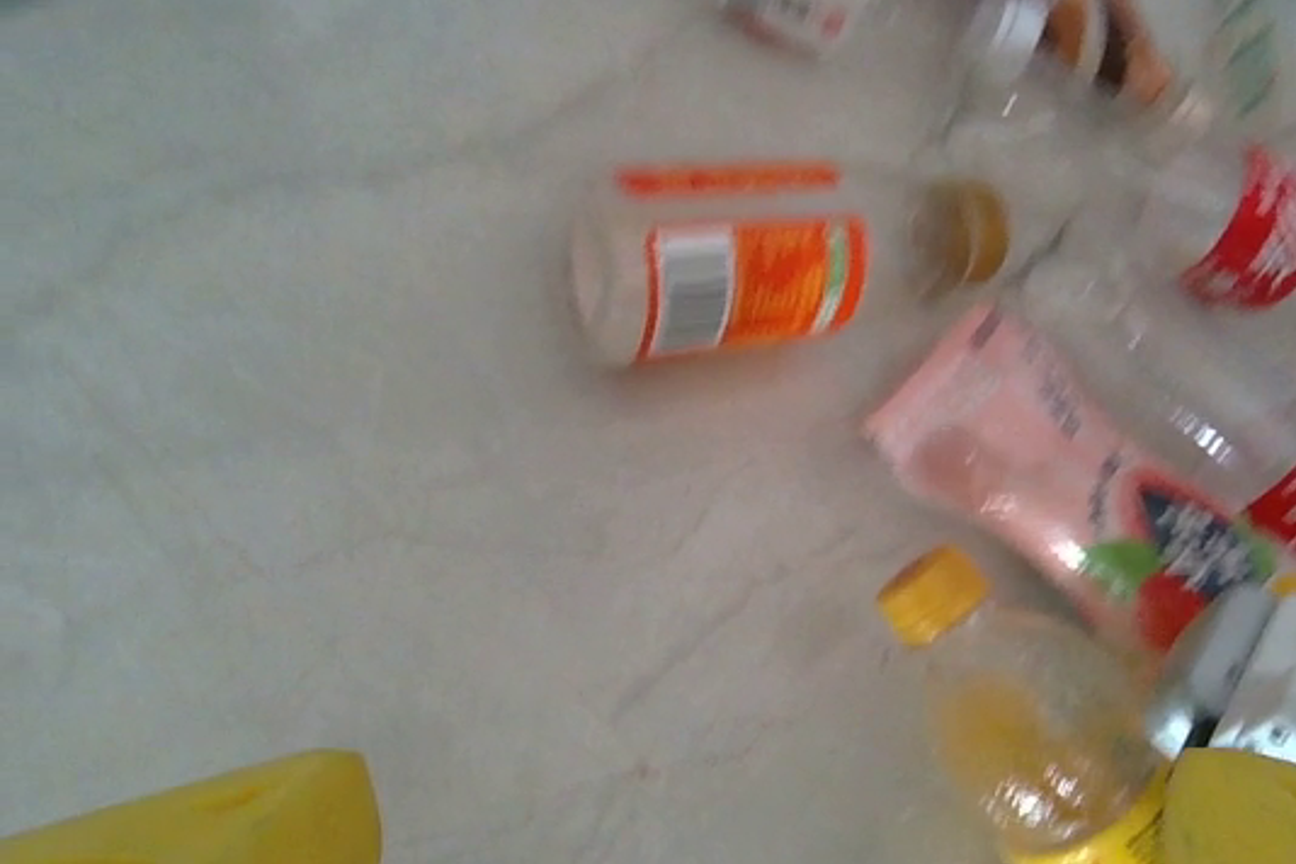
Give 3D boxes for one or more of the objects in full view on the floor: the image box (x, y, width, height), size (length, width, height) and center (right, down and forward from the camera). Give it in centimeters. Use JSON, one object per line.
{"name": "bottle with orange label", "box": [570, 160, 488, 206], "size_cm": [20.8, 6.0, 6.2], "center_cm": [7.4, -6.9, 32.4]}

